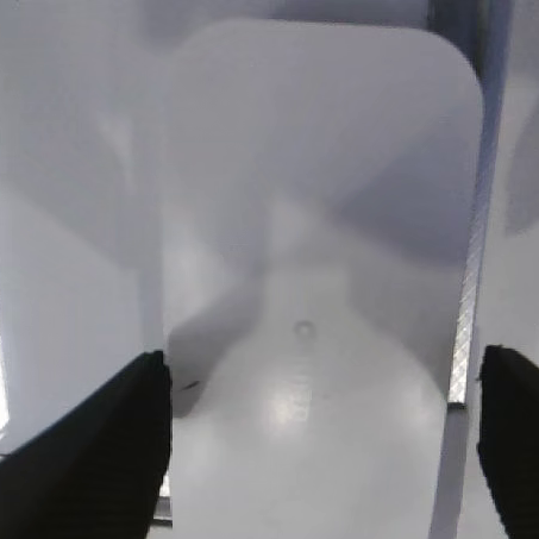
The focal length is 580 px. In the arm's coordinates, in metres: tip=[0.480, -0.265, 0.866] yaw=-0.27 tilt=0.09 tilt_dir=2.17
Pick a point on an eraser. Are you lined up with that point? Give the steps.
Eraser: pixel (314, 238)
Going straight down, the gripper lands at: (323, 374)
Gap right in the picture: about -0.002 m
Gap up in the picture: about 0.030 m
Picture right, in the arm's axes = (cos(yaw), sin(yaw)) = (cos(-0.27), sin(-0.27)) = (0.964, -0.267)
Picture up, in the arm's axes = (-sin(yaw), cos(yaw)) = (0.267, 0.964)
Move = gap right * picture right + gap up * picture up = -0.002 * (0.964, -0.267) + 0.030 * (0.267, 0.964) = (0.006, 0.029) m
Goal = tip + move = (0.480, -0.265) + (0.006, 0.029) = (0.486, -0.236) m
Distance to move = sqrt(0.006^2 + 0.029^2) = 0.030 m
Lined up (within 0.02 m)? 0.030 >= 0.02, so no
